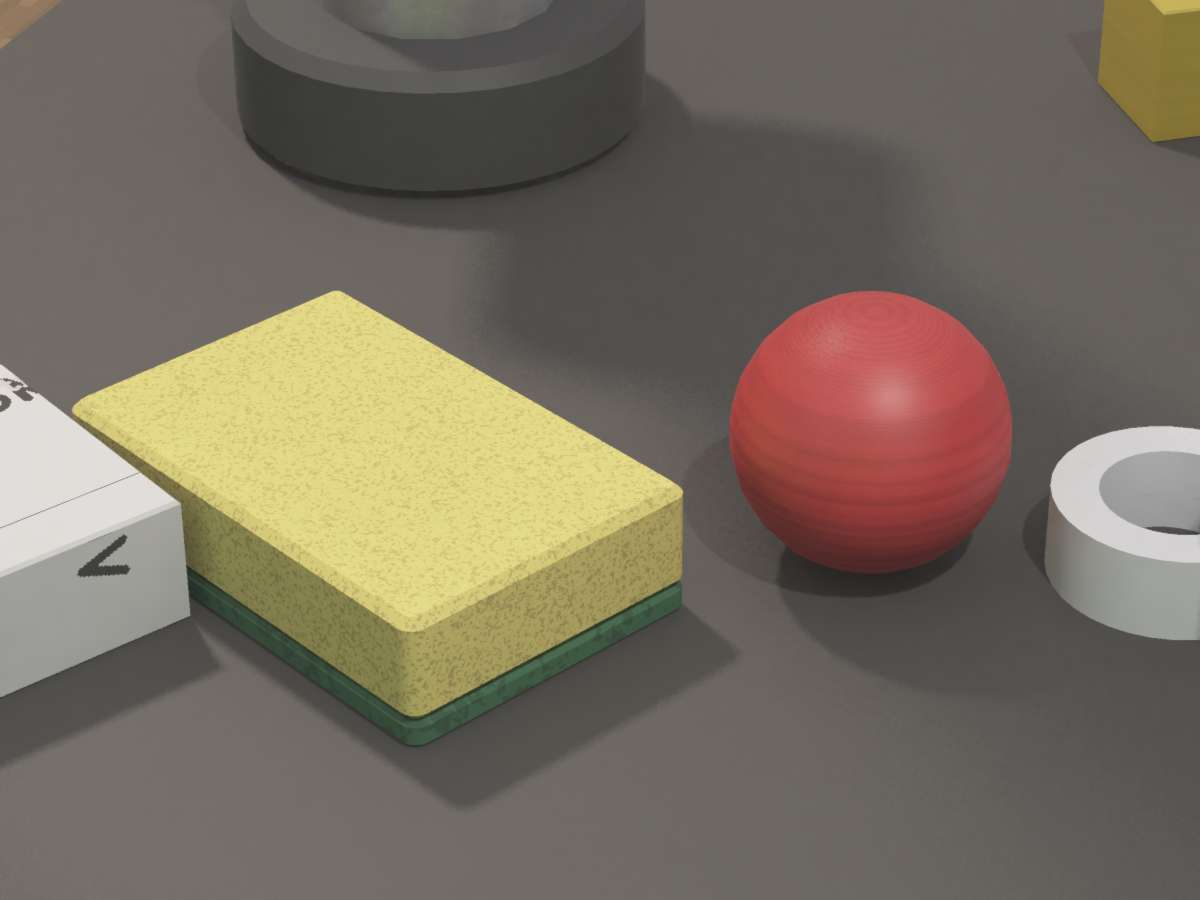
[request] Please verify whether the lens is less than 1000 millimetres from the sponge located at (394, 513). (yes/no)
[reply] Yes
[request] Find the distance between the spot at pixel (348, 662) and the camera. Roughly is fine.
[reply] 649 millimetres
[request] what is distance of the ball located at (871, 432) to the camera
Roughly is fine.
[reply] 657 millimetres
